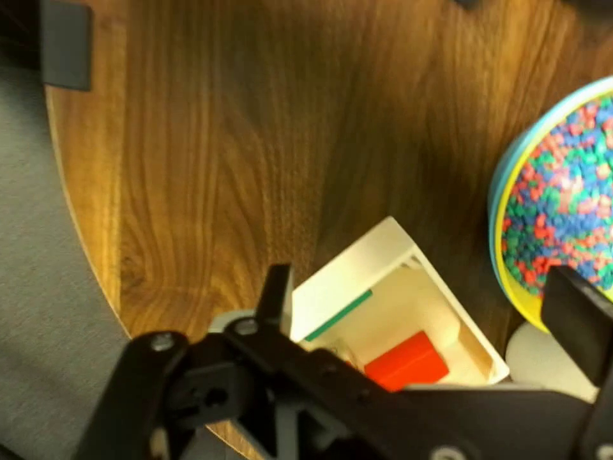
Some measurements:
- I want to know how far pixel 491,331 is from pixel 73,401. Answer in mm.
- 1040 mm
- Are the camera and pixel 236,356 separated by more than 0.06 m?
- Yes
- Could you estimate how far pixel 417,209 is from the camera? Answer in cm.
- 35.8 cm
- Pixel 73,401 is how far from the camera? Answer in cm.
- 110.9 cm
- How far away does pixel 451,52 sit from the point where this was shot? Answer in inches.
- 12.6 in
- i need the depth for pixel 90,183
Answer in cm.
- 32.7 cm
